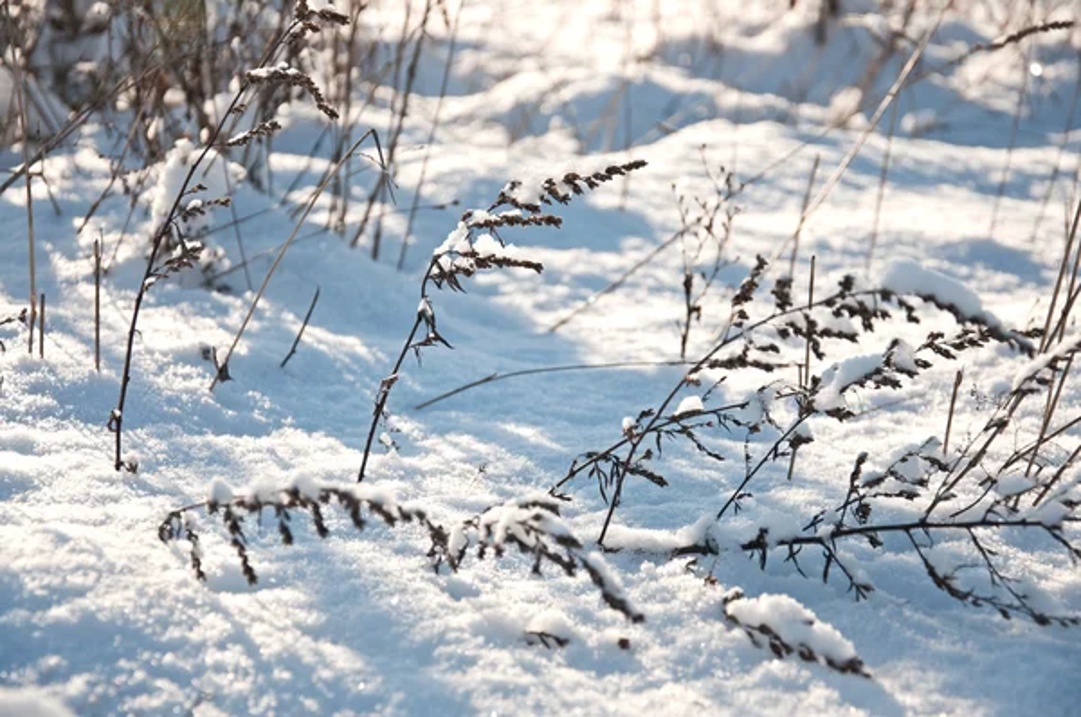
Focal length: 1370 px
Query: As seen in the photo, which lies farther from the camera: the thin stalk seen at <155, 253> or the bare twig seen at <301, 330>?
Result: The bare twig is the more distant one.
Query: In this image, is pixel <402, 299> over 1m away from the camera?
Result: Yes
Query: Find the depth of pixel <247, 422>. Roughly is fine.
Result: It's 1.4m away.
Query: If I'm looking through this camera, how far away is pixel <145, 588>? Roughly is fine.
Result: About 1.1m from the camera.
Query: How far is the bare twig seen at <301, 330> away from the thin stalk seen at <155, 253>? Roughly is fine.
Result: Around 0.2m.
Query: What's the camera depth reading for pixel <334, 571>? Roughly is fine.
Result: 1.1m from the camera.
Query: Length of the straight line joining pixel <145, 588> and pixel <247, 422>? Roughly is fine.
Result: 0.4m
Query: What is the distance between pixel <334, 571> and pixel <402, 299>, measured point to point? Roughly is fine.
Result: It comes to 0.8m.
